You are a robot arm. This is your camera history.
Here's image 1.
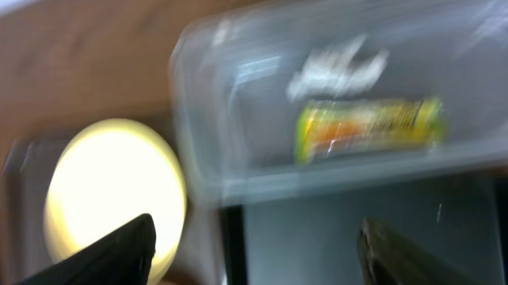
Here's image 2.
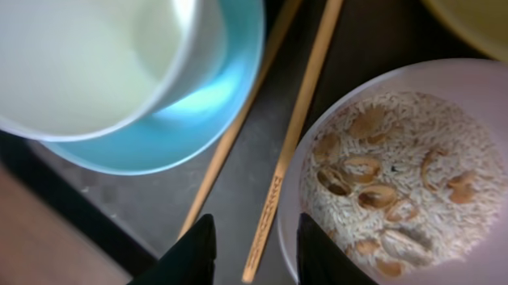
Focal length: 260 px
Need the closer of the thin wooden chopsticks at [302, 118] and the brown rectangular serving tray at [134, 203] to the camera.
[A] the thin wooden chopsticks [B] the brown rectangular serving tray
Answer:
A
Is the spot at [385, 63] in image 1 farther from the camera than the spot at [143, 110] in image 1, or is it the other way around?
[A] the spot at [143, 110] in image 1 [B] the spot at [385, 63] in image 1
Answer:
A
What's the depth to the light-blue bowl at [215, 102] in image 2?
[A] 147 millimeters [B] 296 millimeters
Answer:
A
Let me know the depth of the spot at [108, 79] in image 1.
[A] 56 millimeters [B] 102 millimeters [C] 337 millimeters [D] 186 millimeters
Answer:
C
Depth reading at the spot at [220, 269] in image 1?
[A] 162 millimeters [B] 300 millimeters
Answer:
B
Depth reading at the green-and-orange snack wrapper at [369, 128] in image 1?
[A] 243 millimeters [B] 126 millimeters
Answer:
A
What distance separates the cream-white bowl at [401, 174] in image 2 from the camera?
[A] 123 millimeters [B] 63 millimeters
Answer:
A
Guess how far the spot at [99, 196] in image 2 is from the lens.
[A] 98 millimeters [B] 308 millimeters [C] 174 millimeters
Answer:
C
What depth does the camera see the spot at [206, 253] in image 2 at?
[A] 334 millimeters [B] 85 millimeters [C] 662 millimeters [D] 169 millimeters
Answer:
B
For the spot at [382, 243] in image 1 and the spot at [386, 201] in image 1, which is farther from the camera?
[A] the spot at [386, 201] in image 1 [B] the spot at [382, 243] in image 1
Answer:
A
